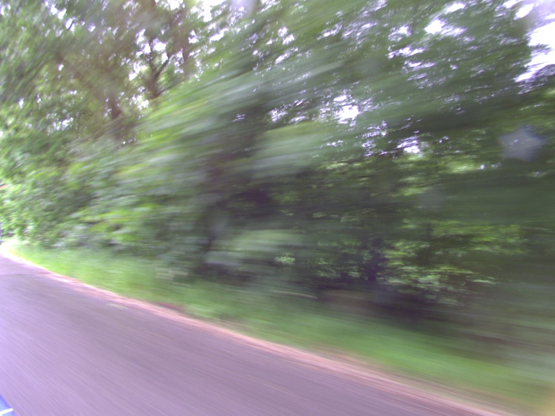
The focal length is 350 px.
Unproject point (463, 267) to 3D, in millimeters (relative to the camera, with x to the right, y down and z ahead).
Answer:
(4558, 1430, 8945)

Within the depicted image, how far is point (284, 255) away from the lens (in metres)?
6.97

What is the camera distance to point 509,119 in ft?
12.0

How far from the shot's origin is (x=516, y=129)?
3310 millimetres

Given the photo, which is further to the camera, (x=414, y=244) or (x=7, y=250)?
(x=7, y=250)

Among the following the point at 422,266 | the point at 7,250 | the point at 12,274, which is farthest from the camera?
the point at 7,250

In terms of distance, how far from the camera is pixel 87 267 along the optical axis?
9.00m

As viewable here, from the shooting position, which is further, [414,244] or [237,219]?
[237,219]

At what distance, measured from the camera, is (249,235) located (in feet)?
16.8

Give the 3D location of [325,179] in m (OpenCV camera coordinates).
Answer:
(0.72, -0.42, 5.39)

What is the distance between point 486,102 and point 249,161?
2.83m

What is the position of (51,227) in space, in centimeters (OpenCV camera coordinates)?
(-1030, 85, 1537)

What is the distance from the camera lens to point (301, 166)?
335 cm

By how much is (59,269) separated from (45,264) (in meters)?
1.46

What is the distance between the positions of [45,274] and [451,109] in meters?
10.6

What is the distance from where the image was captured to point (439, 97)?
2.80 metres

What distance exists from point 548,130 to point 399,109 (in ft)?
6.34

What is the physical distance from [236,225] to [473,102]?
3742 millimetres

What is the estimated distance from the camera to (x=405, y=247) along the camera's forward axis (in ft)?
15.4

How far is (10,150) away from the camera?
10.9m

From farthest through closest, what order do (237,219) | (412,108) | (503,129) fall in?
(237,219)
(503,129)
(412,108)

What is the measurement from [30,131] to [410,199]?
1440 cm

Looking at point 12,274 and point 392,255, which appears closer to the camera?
point 392,255
